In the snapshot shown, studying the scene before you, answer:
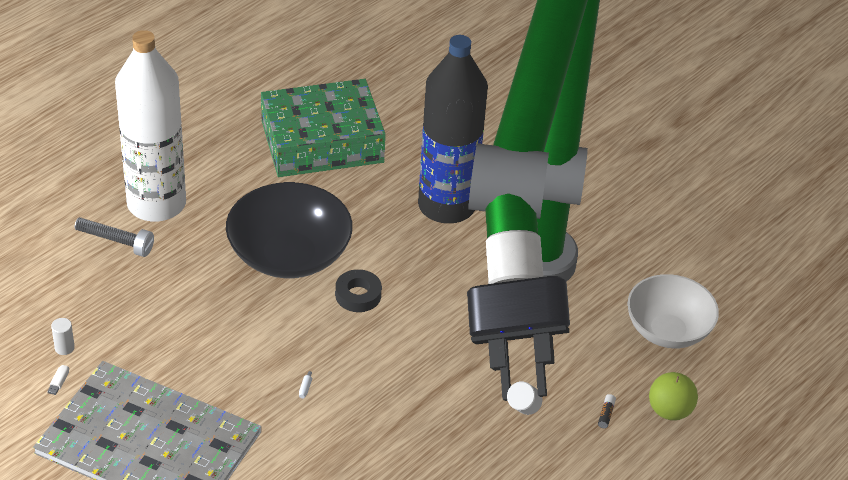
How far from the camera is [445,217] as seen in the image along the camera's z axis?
2.621m

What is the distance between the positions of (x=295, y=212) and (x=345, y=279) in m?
0.155

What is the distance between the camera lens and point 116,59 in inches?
112.48

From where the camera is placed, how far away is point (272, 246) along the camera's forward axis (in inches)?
101.30

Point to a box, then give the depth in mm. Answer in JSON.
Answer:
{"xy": [322, 127], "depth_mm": 2675}

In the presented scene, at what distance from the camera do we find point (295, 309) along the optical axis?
98.19 inches

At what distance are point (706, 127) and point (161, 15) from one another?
917mm

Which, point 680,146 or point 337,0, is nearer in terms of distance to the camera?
point 680,146

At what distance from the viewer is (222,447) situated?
7.546 ft

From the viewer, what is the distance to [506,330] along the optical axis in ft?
6.719

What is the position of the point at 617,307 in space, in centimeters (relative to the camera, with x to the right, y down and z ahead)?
(27.7, 9.7, 252.8)

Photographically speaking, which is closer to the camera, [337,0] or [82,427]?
[82,427]

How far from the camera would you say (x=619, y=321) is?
98.77 inches

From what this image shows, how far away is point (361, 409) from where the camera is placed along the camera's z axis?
2.373 m

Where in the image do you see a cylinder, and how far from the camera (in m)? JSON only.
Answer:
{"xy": [63, 336], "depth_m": 2.386}

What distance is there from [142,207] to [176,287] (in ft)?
0.489

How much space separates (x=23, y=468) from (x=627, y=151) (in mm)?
1058

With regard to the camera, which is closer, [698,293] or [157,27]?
[698,293]

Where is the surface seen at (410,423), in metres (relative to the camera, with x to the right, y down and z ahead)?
(-0.018, 0.245, 2.360)
